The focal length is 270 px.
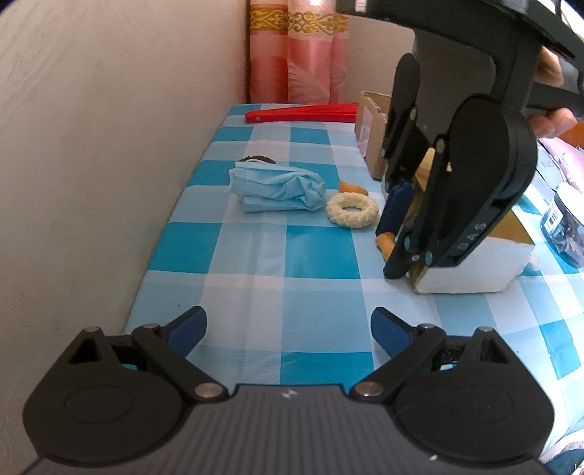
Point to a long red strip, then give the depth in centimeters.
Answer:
(303, 112), 41.4 centimeters

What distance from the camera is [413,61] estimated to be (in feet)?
0.424

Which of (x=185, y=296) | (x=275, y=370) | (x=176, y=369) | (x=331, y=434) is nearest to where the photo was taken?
(x=331, y=434)

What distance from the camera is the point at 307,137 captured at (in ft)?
1.206

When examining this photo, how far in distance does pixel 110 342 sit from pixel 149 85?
0.186 metres

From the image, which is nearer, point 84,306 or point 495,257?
point 84,306

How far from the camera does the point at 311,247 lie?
21.7 centimetres

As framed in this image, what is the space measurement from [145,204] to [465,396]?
0.733 ft

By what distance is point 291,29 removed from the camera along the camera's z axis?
1.428ft

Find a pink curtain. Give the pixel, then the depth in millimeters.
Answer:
(299, 55), 465 millimeters

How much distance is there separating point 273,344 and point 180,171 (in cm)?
20.0

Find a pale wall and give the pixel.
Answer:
(91, 154)

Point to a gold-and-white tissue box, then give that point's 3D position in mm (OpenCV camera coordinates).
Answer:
[475, 263], at (130, 13, 158)

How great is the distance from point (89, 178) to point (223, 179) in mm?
172

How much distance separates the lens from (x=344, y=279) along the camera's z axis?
195 mm

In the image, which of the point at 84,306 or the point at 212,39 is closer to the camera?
the point at 84,306

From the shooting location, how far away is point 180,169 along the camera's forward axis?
260mm

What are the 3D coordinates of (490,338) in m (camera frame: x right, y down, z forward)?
(0.072, 0.033, 0.074)

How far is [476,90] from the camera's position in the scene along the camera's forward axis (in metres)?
0.077

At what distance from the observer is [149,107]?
0.174 metres

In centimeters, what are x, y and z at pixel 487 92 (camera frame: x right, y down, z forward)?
(7.5, -5.8, 7.0)
